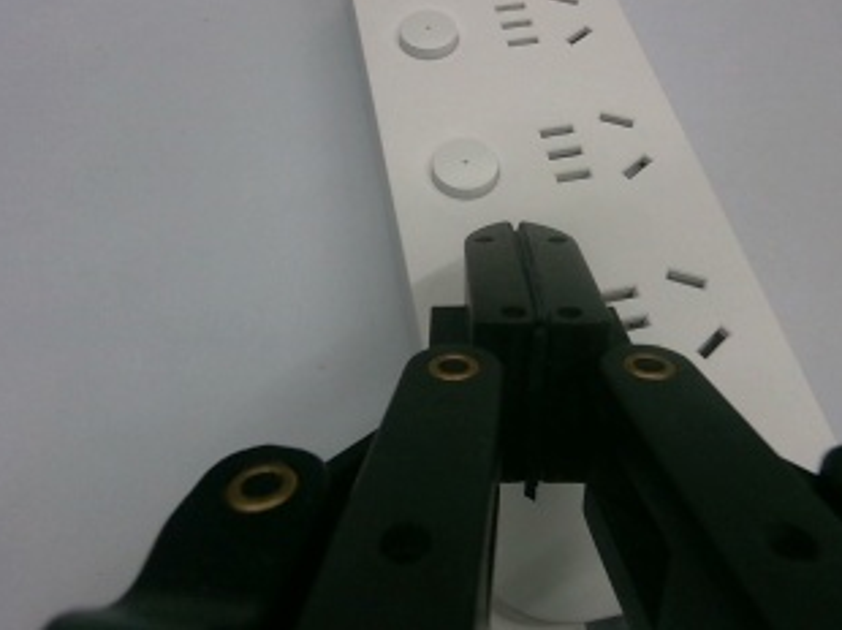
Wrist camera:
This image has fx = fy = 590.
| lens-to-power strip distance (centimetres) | 13.0 |
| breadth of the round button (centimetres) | 1.5 |
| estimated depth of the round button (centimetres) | 12.8 |
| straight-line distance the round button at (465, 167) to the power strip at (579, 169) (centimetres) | 2.5 |
